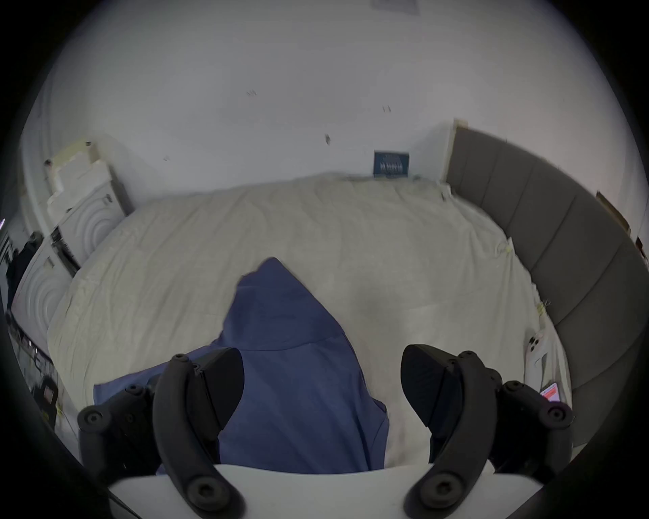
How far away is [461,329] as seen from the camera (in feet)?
0.881

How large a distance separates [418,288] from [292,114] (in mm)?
857

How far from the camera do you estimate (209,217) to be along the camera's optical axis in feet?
2.062

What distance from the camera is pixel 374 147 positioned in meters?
0.786

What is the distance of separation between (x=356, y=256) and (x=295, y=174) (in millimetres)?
674

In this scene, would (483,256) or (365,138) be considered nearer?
(483,256)

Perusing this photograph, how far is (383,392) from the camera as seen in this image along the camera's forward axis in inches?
8.97

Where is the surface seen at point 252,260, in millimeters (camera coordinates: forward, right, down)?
(440, -173, 0)

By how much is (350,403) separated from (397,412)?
7.3 centimetres

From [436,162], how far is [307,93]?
2.290 ft

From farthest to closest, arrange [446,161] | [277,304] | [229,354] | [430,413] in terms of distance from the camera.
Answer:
[446,161]
[277,304]
[229,354]
[430,413]

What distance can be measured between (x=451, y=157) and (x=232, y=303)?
3.193 feet

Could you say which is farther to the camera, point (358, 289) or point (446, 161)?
point (446, 161)

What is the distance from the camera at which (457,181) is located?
2.078 ft

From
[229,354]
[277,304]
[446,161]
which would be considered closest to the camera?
[229,354]

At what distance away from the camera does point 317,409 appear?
212 mm

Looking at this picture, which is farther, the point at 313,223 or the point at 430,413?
the point at 313,223

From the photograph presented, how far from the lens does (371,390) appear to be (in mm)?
233

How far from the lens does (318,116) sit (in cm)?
70.2

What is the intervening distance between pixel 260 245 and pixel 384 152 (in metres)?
0.729

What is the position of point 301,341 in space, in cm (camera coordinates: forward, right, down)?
(28.6, -3.7, 12.9)

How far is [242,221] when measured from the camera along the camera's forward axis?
0.581m

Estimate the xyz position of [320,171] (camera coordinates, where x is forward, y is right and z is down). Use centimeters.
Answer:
(88.8, -2.0, -43.7)
